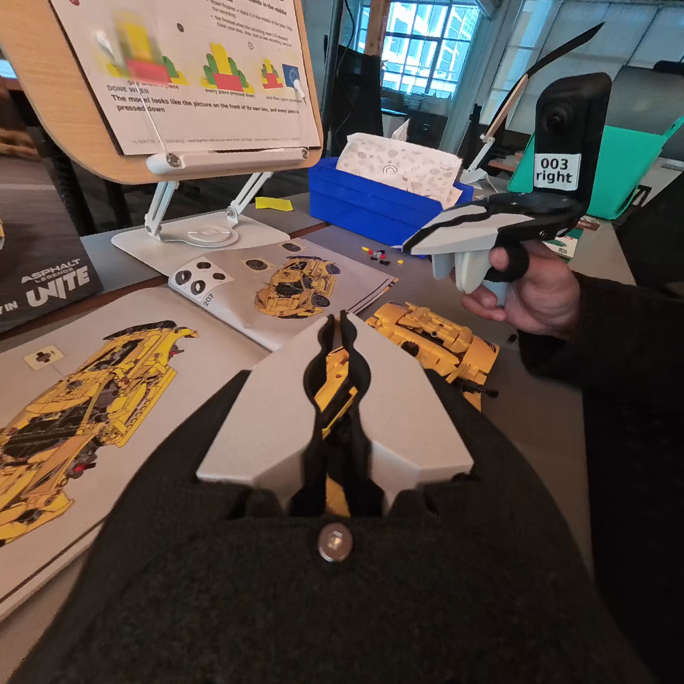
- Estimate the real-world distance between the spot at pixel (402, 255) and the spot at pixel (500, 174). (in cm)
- 273.9 centimetres
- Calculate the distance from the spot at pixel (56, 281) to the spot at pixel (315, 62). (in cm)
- 560.3 centimetres
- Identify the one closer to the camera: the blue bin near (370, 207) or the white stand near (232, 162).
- the white stand
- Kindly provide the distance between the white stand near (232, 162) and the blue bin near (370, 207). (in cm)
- 27.6 centimetres
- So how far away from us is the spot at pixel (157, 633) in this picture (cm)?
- 4.0 centimetres
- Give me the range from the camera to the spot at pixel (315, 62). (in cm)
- 418.5 centimetres
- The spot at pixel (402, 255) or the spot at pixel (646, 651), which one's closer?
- the spot at pixel (646, 651)
